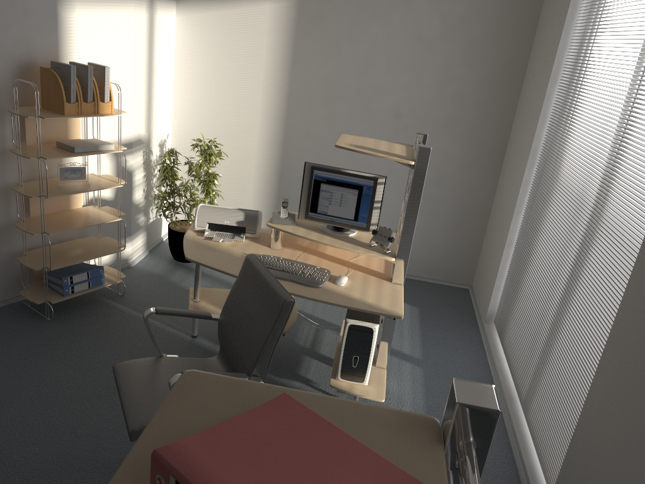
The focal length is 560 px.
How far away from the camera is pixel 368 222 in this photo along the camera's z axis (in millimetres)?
3490

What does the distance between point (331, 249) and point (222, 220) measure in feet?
2.43

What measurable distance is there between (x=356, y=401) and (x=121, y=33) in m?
3.84

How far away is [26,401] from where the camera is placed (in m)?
3.04

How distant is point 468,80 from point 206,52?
7.44ft

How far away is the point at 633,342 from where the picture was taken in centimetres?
209

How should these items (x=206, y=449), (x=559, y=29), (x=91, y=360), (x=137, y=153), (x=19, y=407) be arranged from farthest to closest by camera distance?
(x=137, y=153) > (x=559, y=29) > (x=91, y=360) > (x=19, y=407) > (x=206, y=449)

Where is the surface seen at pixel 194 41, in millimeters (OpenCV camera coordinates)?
(-1118, -1744, 4871)

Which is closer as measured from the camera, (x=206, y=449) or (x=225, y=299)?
(x=206, y=449)

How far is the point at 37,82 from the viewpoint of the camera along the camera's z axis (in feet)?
12.0

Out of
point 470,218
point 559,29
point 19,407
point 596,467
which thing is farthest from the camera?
point 470,218

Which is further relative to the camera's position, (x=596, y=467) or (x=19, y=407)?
(x=19, y=407)

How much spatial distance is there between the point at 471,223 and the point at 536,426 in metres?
2.30

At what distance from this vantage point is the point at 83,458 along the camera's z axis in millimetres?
2719

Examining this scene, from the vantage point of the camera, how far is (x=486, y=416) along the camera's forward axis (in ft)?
2.93

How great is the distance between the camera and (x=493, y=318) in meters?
4.50

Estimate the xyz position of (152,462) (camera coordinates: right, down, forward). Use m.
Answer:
(-0.22, 0.29, 0.74)

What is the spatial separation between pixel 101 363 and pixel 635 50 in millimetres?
3537

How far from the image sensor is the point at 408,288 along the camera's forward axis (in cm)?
509

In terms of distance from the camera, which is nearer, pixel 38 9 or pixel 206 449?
pixel 206 449

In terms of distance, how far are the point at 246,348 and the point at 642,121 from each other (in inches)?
86.6

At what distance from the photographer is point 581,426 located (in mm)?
2414

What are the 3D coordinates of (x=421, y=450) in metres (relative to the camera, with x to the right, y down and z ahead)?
(0.16, 0.34, 0.91)
